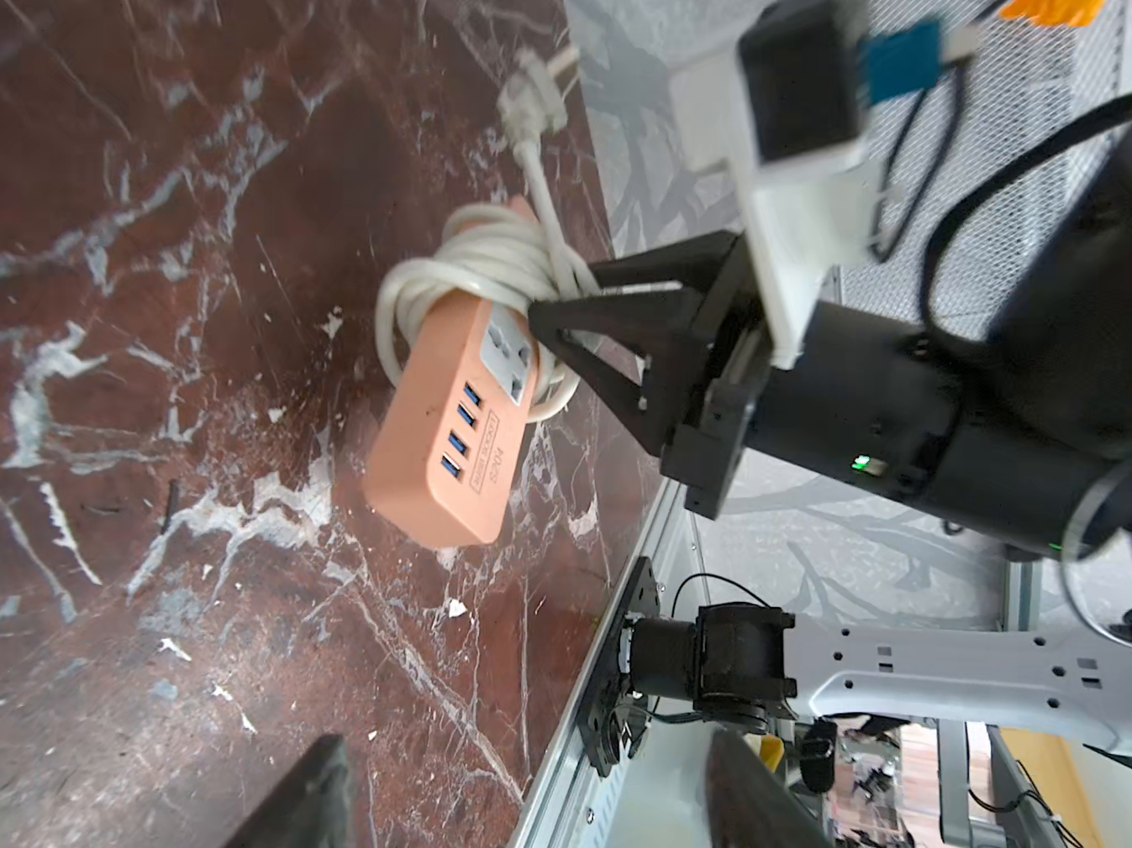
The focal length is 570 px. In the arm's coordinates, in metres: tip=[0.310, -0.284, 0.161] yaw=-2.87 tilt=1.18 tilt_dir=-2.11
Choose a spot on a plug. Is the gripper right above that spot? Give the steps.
Plug: pixel (440, 470)
Going straight down, the gripper lands at: (90, 683)
Offset right in the image ≈ 0.066 m
Offset up in the image ≈ 0.063 m
Image right, in the arm's axes = (cos(yaw), sin(yaw)) = (cos(-2.87), sin(-2.87)) = (-0.963, -0.268)
Image up, in the arm's axes = (-sin(yaw), cos(yaw)) = (0.268, -0.963)
Move = offset right × image right + offset up × image up = 0.066 × (-0.963, -0.268) + 0.063 × (0.268, -0.963) = (-0.047, -0.078) m
Goal = tip + move = (0.310, -0.284) + (-0.047, -0.078) = (0.263, -0.362) m
Distance to move = √((-0.047)² + (-0.078)²) = 0.091 m
Lined up (within 0.02 m)? 0.091 ≥ 0.02, so no
